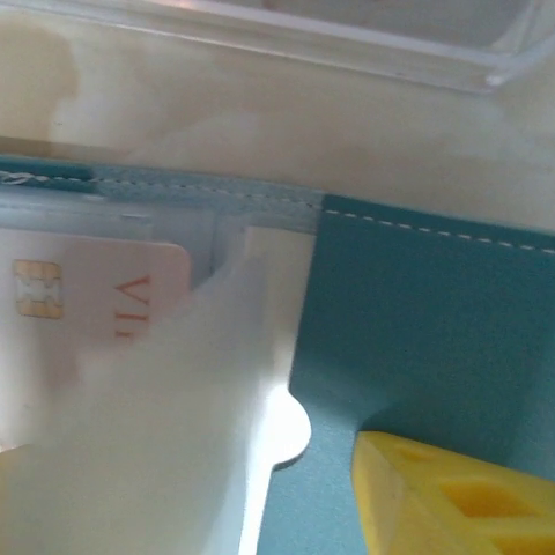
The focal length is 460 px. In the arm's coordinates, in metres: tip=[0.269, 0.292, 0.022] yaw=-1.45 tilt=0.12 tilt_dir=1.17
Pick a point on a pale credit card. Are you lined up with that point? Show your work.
Pale credit card: pixel (0, 306)
Where the gripper would land: (222, 454)
Error right in the picture ≈ -0.043 m
Error up in the picture ≈ 0.031 m
Picture right, in the arm's axes = (cos(yaw), sin(yaw)) = (cos(-1.45), sin(-1.45)) = (0.121, -0.993)
Picture up, in the arm's axes = (-sin(yaw), cos(yaw)) = (0.993, 0.121)
Move = error right × picture right + error up × picture up = -0.043 × (0.121, -0.993) + 0.031 × (0.993, 0.121) = (0.026, 0.046) m
Goal = tip + move = (0.269, 0.292) + (0.026, 0.046) = (0.295, 0.338) m
Distance to move = √(0.026² + 0.046²) = 0.053 m
Lined up (within 0.02 m)? 0.053 ≥ 0.02, so no
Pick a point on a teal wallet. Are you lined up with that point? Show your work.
Teal wallet: pixel (444, 338)
Where the gripper would land: (222, 454)
Error right in the picture ≈ 0.040 m
Error up in the picture ≈ 0.026 m
Picture right, in the arm's axes = (cos(yaw), sin(yaw)) = (cos(-1.45), sin(-1.45)) = (0.121, -0.993)
Picture up, in the arm's axes = (-sin(yaw), cos(yaw)) = (0.993, 0.121)
Move = error right × picture right + error up × picture up = 0.040 × (0.121, -0.993) + 0.026 × (0.993, 0.121) = (0.031, -0.037) m
Goal = tip + move = (0.269, 0.292) + (0.031, -0.037) = (0.300, 0.255) m
Distance to move = √(0.031² + (-0.037)²) = 0.048 m
Lined up (within 0.02 m)? 0.048 ≥ 0.02, so no
